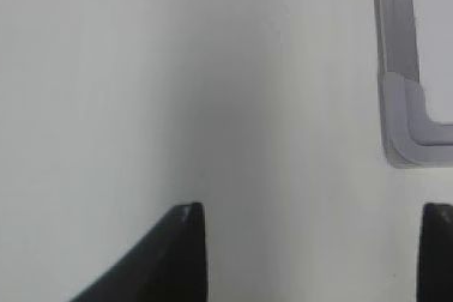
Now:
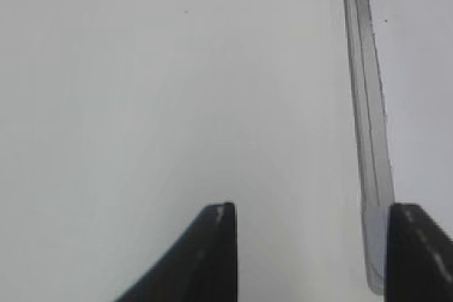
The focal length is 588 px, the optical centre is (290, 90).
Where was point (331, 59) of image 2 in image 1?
out of view
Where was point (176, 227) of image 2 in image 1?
[164, 98]
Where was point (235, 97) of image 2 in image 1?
out of view
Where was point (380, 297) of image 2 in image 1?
[398, 175]
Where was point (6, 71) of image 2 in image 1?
out of view
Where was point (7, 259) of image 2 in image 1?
out of view
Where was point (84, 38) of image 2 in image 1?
out of view
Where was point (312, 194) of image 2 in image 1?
[320, 55]
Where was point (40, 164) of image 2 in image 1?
out of view
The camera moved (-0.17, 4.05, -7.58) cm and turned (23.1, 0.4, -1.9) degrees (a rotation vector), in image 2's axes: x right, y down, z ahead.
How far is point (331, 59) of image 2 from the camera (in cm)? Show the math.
Same point in image 1: out of view, so can't triangulate
Estimated depth ~ 43.7 cm
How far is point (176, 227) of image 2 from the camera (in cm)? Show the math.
Same point in image 1: (164, 98)
Lens distortion: small
Without the rotation = (164, 98) rotated by (-23.1, -0.4, 1.9) degrees = (143, 346)
Disparity in y = 346 - 227 = 119 px
Pixels from centre = 346 - 90 = 256 px
Depth = (focal length * move down - pixels from centre * move ahead) / disparity = (588 * 4.05 - 256 * (-7.58)) / 119 = (2381.4 - (-1940.48)) / 119 = 4321.88 / 119 = 36.3 cm
